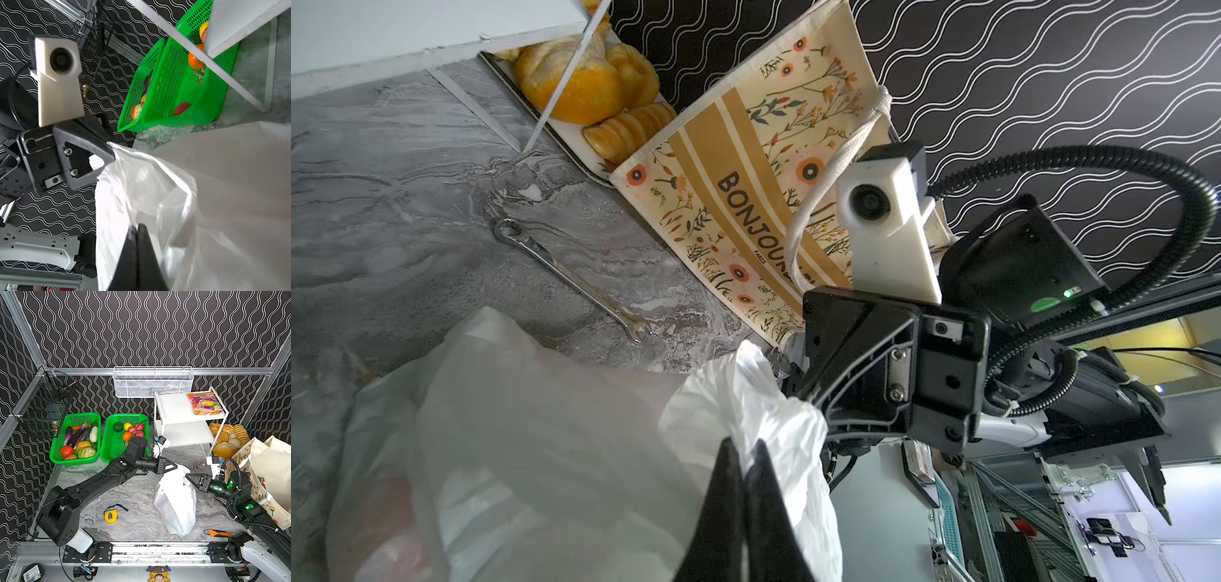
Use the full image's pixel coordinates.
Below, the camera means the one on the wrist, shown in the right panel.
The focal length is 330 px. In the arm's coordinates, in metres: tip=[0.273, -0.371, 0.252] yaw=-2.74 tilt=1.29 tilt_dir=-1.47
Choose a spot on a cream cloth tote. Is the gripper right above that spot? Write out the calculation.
Cream cloth tote: pixel (742, 165)
Spot straight below the gripper: (744, 461)
Offset right in the picture ≈ 0.070 m
Offset up in the picture ≈ 0.292 m
Picture right, in the arm's axes = (cos(yaw), sin(yaw)) = (cos(-2.74), sin(-2.74)) = (-0.920, -0.391)
Picture up, in the arm's axes = (-sin(yaw), cos(yaw)) = (0.391, -0.920)
Move = offset right × picture right + offset up × picture up = 0.070 × (-0.920, -0.391) + 0.292 × (0.391, -0.920) = (0.050, -0.296) m
Target = tip + move = (0.273, -0.371) + (0.050, -0.296) = (0.323, -0.667) m
Distance to move = √(0.050² + (-0.296)²) = 0.300 m
Lined up (within 0.02 m)? 0.300 ≥ 0.02, so no
